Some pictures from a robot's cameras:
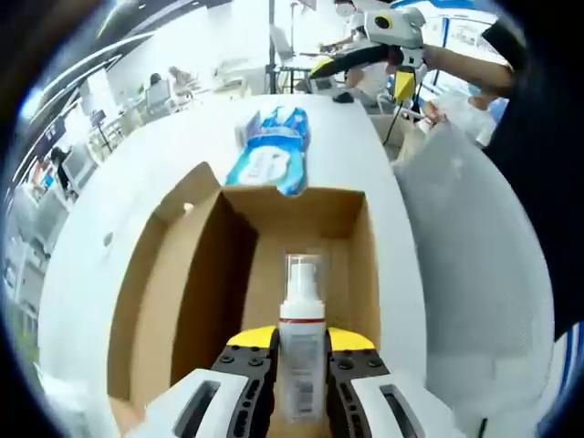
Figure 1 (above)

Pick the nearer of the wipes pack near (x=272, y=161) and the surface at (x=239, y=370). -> the surface at (x=239, y=370)
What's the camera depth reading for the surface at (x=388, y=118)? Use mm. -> roughly 899 mm
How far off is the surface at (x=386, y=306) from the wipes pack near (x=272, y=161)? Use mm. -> roughly 276 mm
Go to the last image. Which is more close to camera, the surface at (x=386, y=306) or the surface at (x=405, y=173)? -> the surface at (x=386, y=306)
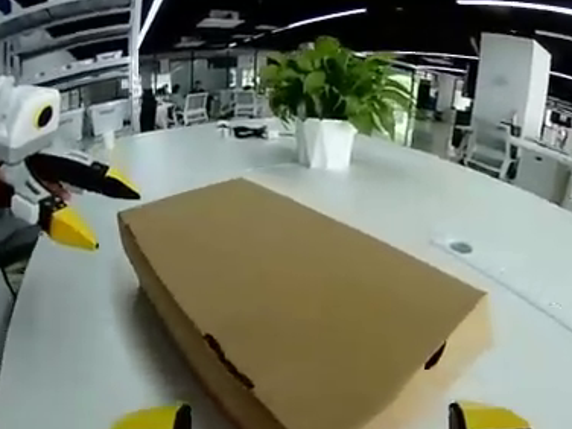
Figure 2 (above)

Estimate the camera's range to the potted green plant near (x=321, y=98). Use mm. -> roughly 698 mm
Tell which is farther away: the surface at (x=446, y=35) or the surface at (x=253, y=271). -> the surface at (x=446, y=35)
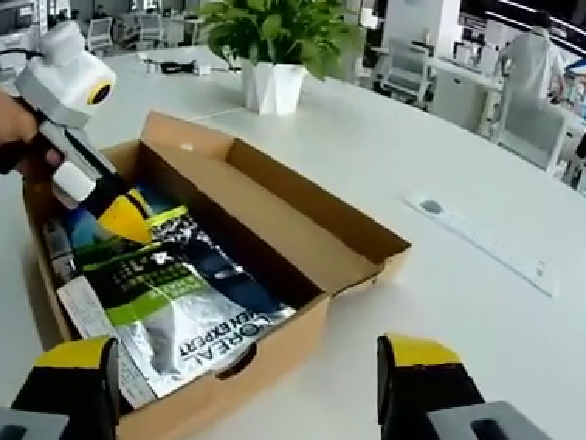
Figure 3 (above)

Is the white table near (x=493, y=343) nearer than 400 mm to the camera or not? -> yes
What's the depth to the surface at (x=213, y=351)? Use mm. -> roughly 189 mm
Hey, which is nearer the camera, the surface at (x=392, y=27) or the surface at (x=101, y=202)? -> the surface at (x=101, y=202)
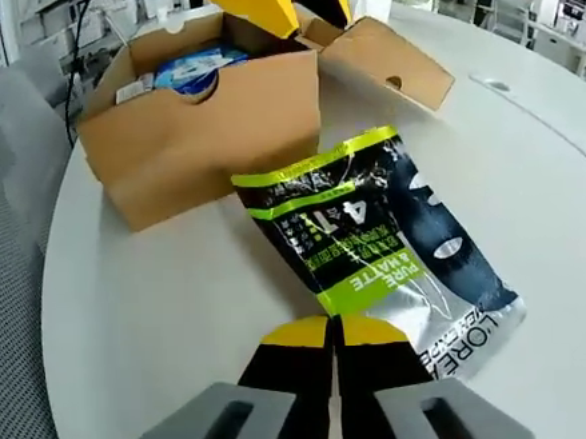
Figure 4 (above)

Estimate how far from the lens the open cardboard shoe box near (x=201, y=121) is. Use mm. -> roughly 151 mm
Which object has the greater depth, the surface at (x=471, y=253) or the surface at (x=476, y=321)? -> the surface at (x=471, y=253)
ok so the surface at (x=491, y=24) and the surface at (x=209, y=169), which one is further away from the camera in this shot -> the surface at (x=491, y=24)
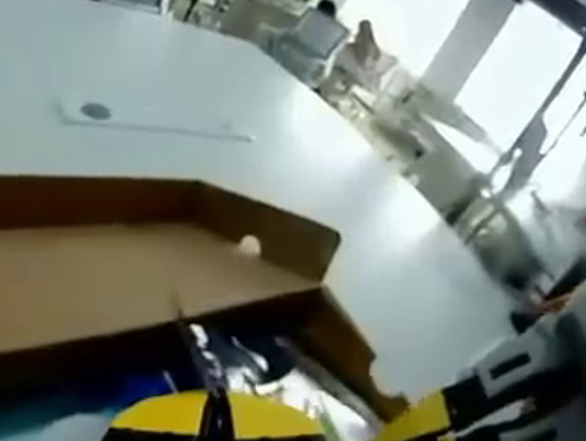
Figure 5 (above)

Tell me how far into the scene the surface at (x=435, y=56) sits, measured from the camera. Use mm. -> roughly 4152 mm
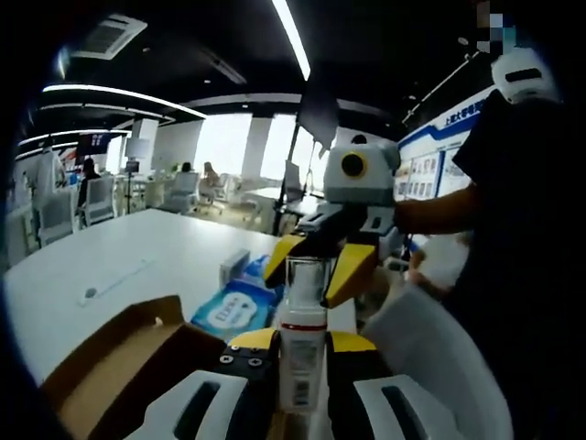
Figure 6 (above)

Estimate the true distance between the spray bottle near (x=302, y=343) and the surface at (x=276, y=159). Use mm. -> roughly 4667 mm
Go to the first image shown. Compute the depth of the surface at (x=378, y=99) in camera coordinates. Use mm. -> roughly 1126 mm
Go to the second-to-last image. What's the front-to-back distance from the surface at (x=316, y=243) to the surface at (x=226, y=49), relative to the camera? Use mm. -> roughly 683 mm
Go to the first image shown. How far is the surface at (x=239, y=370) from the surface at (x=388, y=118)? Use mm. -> roughly 1263 mm
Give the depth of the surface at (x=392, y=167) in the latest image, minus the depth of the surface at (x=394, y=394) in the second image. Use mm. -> 69 mm
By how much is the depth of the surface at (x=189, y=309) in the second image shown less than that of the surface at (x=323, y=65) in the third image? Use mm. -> 503 mm
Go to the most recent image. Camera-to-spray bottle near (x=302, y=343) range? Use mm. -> roughly 96 mm
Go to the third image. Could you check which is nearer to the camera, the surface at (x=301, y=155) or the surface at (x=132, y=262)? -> the surface at (x=132, y=262)
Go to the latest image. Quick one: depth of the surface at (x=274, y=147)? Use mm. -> roughly 4190 mm
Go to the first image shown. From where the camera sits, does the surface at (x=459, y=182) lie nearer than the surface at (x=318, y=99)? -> yes
